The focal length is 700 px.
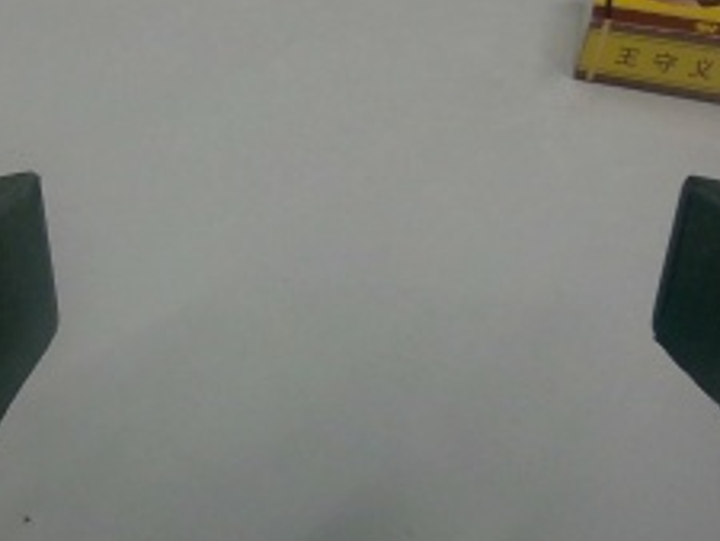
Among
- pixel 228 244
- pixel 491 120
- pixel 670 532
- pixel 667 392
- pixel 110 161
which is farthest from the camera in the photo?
pixel 491 120

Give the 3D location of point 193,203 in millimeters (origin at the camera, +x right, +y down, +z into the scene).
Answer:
(-49, -20, 199)

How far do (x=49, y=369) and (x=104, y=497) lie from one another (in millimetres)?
36

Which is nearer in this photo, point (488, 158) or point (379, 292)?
point (379, 292)

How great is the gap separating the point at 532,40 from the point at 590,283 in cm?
12.4

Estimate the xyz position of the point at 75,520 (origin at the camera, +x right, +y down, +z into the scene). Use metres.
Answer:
(-0.056, 0.049, 0.136)

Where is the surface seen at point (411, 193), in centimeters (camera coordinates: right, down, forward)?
(1.5, -2.3, 20.6)

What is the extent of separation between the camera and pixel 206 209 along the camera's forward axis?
19.7 centimetres

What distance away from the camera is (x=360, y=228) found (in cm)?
19.5

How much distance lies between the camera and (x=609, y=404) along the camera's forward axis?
0.16m

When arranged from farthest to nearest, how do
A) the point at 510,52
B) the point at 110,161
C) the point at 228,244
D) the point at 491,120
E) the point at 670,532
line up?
the point at 510,52, the point at 491,120, the point at 110,161, the point at 228,244, the point at 670,532

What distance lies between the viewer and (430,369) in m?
0.17

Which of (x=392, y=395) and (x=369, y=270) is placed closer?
(x=392, y=395)

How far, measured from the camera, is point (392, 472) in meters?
0.15

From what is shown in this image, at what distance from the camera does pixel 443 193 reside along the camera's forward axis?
207 mm

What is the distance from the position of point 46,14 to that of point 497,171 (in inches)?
7.61

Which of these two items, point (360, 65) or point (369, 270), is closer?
point (369, 270)

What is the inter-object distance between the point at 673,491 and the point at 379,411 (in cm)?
6.2

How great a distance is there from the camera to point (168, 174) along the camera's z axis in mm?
206

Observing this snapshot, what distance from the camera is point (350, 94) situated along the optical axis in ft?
0.78

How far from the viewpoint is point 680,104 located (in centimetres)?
24.4

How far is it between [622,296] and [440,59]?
0.389 feet
